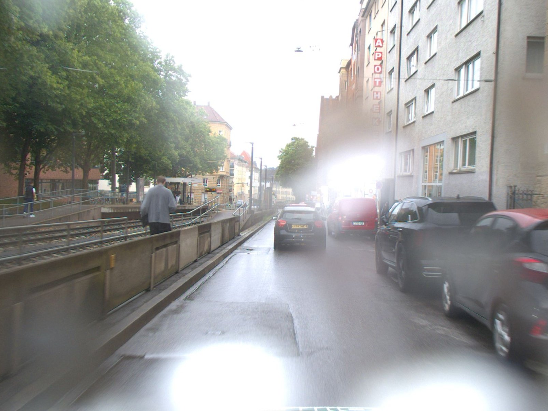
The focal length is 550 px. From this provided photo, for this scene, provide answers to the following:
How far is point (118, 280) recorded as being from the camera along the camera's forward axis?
6.80 metres

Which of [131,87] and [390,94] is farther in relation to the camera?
[131,87]

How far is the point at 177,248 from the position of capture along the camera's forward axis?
1038 centimetres

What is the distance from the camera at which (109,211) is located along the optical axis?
110 feet

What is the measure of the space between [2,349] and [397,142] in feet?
106

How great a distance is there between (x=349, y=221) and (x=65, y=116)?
22046 millimetres

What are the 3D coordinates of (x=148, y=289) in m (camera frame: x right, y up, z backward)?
(-1.86, -1.18, -8.29)

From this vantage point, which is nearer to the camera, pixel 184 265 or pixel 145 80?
pixel 184 265

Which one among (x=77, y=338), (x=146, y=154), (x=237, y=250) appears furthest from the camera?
(x=146, y=154)

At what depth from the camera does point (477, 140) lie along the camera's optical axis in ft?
63.6

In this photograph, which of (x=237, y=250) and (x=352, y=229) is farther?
(x=352, y=229)

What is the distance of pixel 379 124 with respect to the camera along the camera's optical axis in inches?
1513

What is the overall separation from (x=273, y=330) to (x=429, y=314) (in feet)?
9.91

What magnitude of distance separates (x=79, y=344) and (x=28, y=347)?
1.21 m

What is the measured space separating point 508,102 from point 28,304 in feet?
54.1

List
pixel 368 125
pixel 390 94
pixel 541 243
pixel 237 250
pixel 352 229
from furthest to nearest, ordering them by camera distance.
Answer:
pixel 368 125 > pixel 390 94 > pixel 352 229 > pixel 237 250 > pixel 541 243

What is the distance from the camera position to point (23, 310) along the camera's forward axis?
4.47 metres

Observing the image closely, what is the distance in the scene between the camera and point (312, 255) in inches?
704

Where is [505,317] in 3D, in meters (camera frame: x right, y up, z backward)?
(2.12, -0.98, -4.98)

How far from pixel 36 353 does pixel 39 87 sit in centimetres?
2862

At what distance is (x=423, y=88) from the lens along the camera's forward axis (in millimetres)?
28212

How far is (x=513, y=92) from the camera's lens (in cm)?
1737

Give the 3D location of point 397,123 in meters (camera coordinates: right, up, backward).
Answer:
(7.84, 4.95, -34.74)
